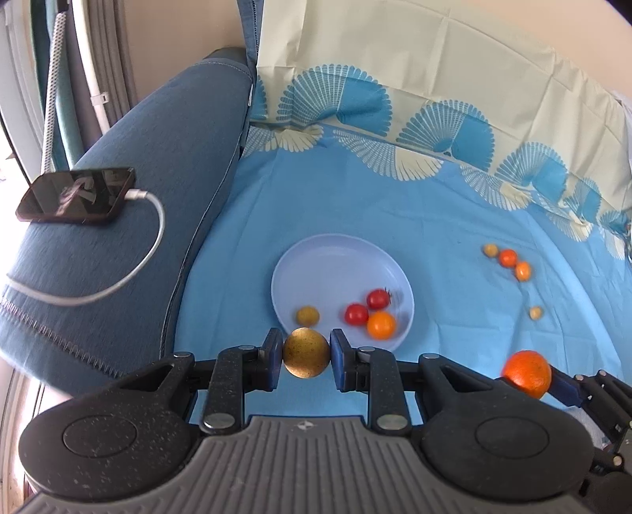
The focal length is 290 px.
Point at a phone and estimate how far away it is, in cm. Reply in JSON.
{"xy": [77, 195], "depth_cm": 22.9}
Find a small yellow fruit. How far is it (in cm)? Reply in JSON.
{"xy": [307, 316], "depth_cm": 35.6}
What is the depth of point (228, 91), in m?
0.478
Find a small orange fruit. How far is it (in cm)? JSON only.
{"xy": [381, 325], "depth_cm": 35.0}
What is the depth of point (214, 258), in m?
0.383
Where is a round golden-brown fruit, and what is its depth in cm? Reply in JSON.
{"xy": [306, 358], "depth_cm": 12.7}
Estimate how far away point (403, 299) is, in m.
0.394
